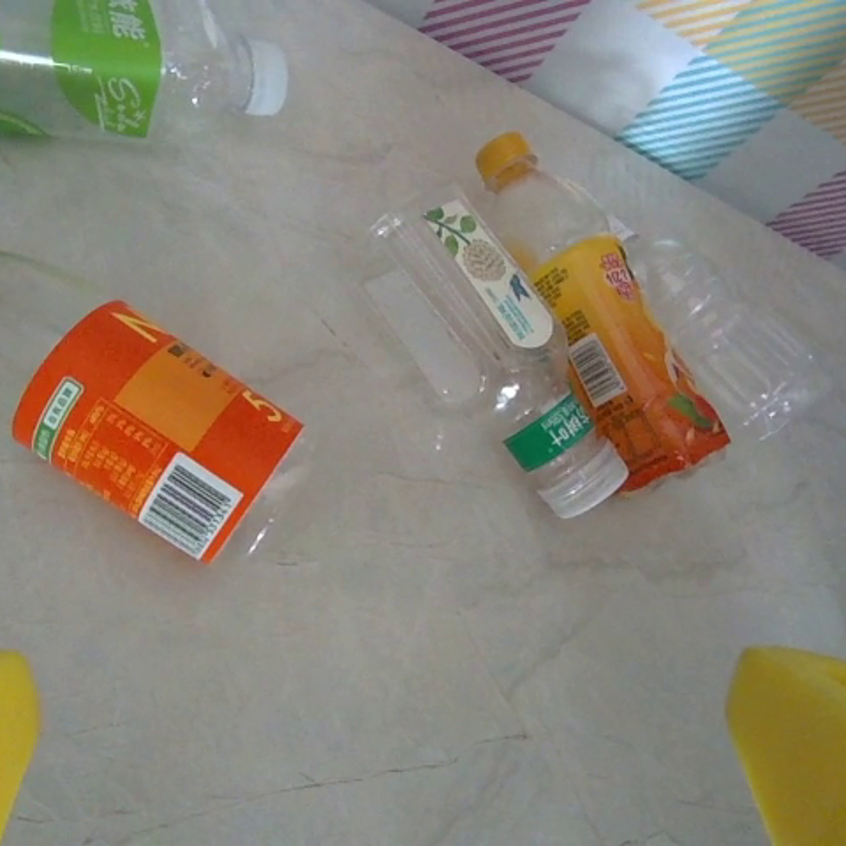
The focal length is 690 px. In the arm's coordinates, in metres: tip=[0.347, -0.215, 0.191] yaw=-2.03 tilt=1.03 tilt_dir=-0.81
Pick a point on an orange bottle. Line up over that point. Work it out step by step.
Orange bottle: pixel (155, 432)
Spot straight below the gripper: (125, 745)
Offset right in the image ≈ -0.016 m (measured in the arm's xy plane; from this camera angle, the point appears right of the landing spot)
Offset up in the image ≈ 0.084 m
Image right, in the arm's axes = (cos(yaw), sin(yaw)) = (cos(-2.03), sin(-2.03)) = (-0.443, -0.896)
Image up, in the arm's axes = (-sin(yaw), cos(yaw)) = (0.896, -0.443)
Move = offset right × image right + offset up × image up = -0.016 × (-0.443, -0.896) + 0.084 × (0.896, -0.443) = (0.082, -0.023) m
Goal = tip + move = (0.347, -0.215) + (0.082, -0.023) = (0.429, -0.238) m
Length of the move = √(0.082² + (-0.023)²) = 0.085 m
Already lined up (within 0.02 m)? 0.085 ≥ 0.02, so no
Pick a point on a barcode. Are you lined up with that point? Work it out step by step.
Barcode: pixel (192, 510)
Spot straight below the gripper: (125, 745)
Offset right in the image ≈ 0.000 m
Offset up in the image ≈ 0.064 m
Image right, in the arm's axes = (cos(yaw), sin(yaw)) = (cos(-2.03), sin(-2.03)) = (-0.443, -0.896)
Image up, in the arm's axes = (-sin(yaw), cos(yaw)) = (0.896, -0.443)
Move = offset right × image right + offset up × image up = 0.000 × (-0.443, -0.896) + 0.064 × (0.896, -0.443) = (0.057, -0.028) m
Goal = tip + move = (0.347, -0.215) + (0.057, -0.028) = (0.404, -0.243) m
Length of the move = √(0.057² + (-0.028)²) = 0.064 m
Lined up (within 0.02 m)? 0.064 ≥ 0.02, so no
